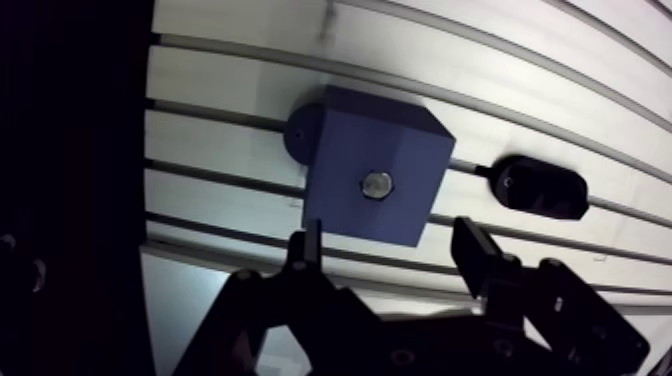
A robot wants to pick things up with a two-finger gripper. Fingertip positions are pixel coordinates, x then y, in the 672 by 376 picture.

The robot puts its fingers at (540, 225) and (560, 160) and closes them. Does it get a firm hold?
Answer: Yes

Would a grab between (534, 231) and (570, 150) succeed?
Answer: Yes

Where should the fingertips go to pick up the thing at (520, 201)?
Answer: [[530, 220], [553, 160]]

